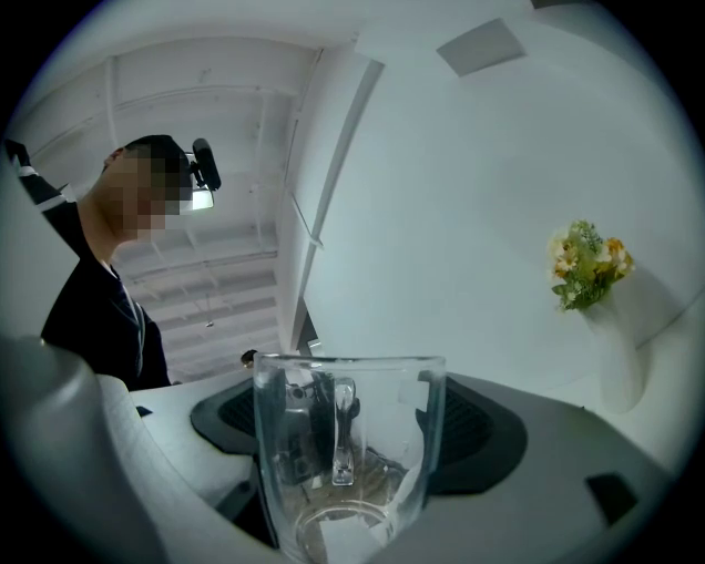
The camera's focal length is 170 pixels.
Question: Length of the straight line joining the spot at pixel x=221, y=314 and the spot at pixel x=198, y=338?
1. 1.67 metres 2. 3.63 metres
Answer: 1. 1.67 metres

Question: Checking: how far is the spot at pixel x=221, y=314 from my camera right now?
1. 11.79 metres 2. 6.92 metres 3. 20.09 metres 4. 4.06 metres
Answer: 4. 4.06 metres

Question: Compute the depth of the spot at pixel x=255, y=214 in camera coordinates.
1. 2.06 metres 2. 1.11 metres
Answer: 1. 2.06 metres

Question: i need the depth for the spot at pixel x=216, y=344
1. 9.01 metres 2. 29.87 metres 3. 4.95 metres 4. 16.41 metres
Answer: 3. 4.95 metres

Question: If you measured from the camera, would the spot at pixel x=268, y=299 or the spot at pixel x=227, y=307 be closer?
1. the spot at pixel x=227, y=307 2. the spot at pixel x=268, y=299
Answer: 1. the spot at pixel x=227, y=307

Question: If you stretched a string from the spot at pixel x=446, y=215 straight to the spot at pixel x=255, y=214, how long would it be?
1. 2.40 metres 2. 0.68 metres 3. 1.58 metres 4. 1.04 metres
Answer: 1. 2.40 metres

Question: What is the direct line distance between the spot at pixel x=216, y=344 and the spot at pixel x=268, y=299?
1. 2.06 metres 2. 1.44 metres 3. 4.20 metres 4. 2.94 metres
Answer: 4. 2.94 metres

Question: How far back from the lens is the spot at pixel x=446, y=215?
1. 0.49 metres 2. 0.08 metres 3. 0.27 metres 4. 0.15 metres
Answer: 1. 0.49 metres

